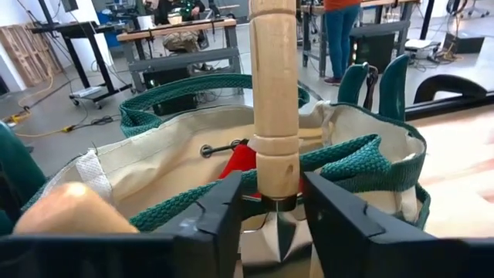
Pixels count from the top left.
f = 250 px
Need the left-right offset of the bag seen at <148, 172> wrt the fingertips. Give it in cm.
7.4 cm to the left
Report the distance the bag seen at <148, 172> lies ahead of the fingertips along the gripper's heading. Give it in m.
0.047 m
